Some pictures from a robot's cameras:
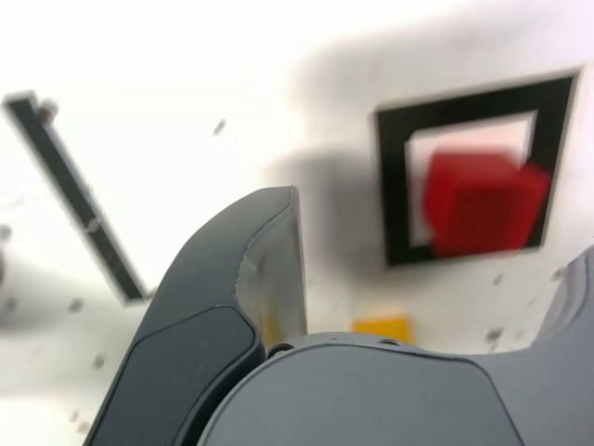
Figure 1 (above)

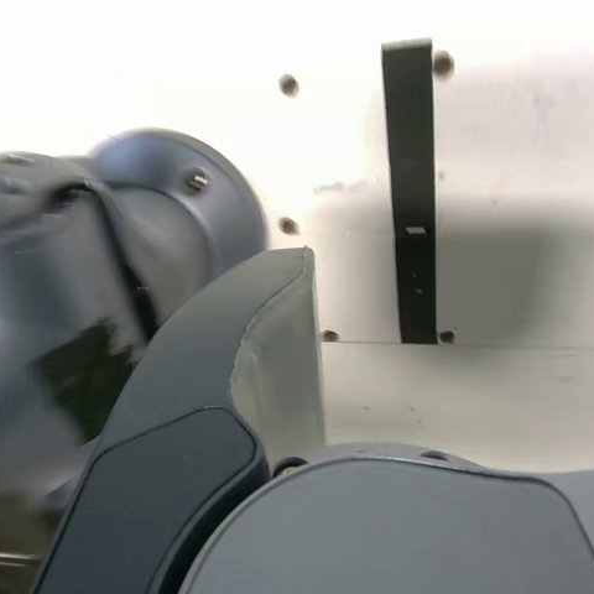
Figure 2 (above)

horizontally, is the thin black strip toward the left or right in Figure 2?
Right
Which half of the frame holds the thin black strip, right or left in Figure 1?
Left
